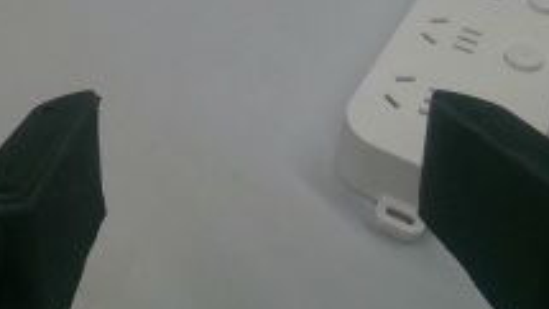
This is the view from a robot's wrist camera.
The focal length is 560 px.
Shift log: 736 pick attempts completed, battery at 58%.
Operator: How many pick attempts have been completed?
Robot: The log says 736 pick attempts have been completed.
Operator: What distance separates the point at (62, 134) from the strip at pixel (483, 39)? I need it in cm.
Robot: 20.5 cm
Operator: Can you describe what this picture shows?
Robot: Two dark gripper fingers reach in over a pale surface, with part of a white power strip on the right.
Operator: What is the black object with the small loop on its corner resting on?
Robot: The object with the loop is white, not black, and it rests on a plain pale surface.
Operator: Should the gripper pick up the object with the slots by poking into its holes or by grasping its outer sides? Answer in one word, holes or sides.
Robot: Sides
